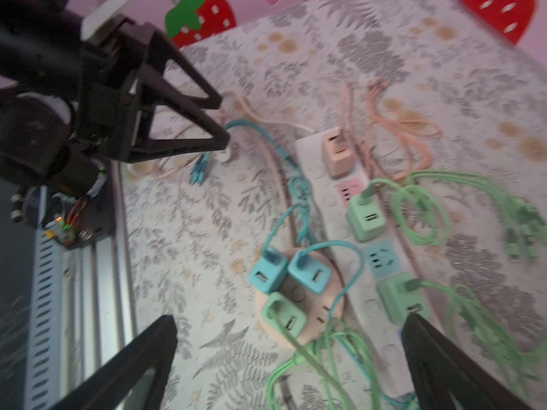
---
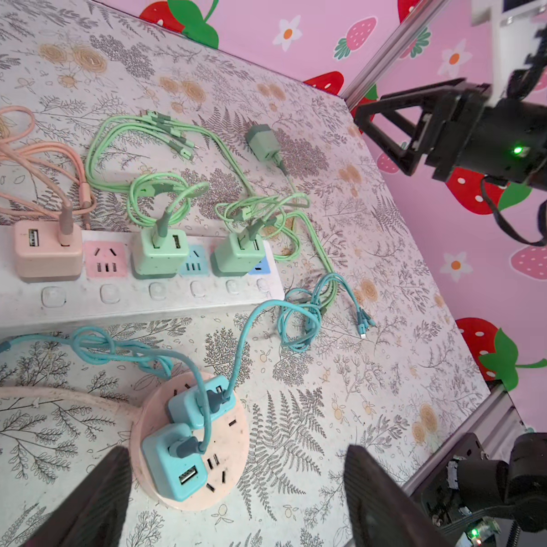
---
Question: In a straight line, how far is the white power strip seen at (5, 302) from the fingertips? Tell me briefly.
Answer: 0.217 m in a straight line.

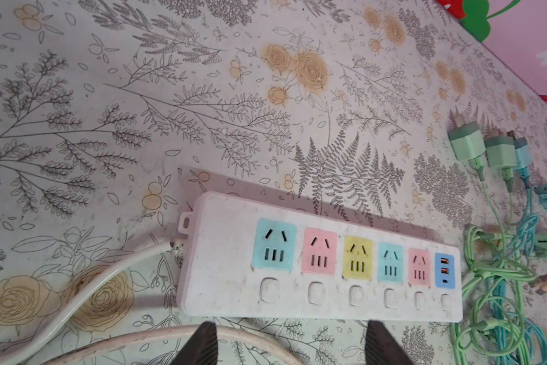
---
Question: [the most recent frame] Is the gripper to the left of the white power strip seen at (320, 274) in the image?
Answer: Yes

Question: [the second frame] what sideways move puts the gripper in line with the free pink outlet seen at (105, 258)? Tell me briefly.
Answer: For the free pink outlet seen at (105, 258): 0.116 m left.

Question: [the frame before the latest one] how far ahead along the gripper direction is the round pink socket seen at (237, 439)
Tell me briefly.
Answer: The round pink socket seen at (237, 439): 0.127 m.

